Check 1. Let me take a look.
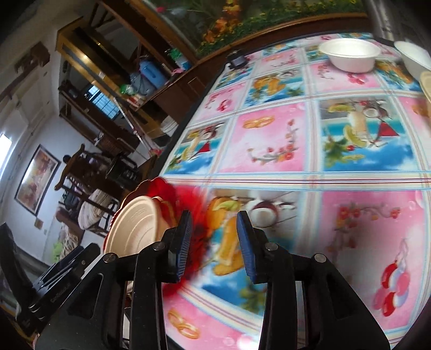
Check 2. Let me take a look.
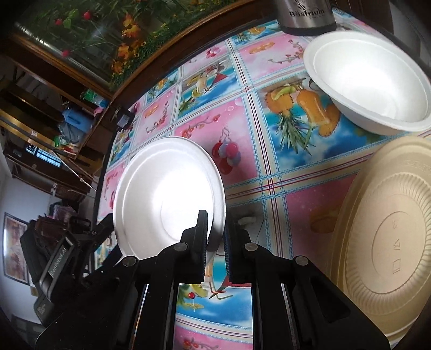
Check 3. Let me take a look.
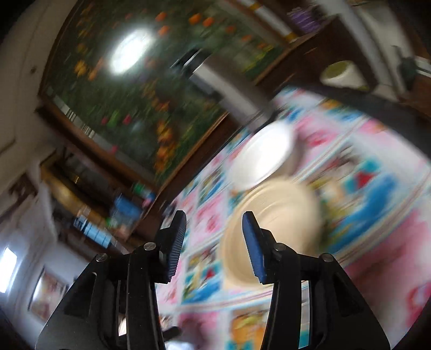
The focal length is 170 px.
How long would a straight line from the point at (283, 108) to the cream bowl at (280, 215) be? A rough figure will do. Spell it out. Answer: thirty-three centimetres
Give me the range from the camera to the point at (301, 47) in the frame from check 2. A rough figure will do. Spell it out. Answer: eighteen centimetres
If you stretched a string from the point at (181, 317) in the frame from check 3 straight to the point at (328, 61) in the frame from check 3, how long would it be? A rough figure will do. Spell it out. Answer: one hundred sixty-two centimetres
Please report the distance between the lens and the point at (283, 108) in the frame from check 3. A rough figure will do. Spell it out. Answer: forty-one centimetres
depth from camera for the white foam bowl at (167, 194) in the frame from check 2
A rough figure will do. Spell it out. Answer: eighteen centimetres
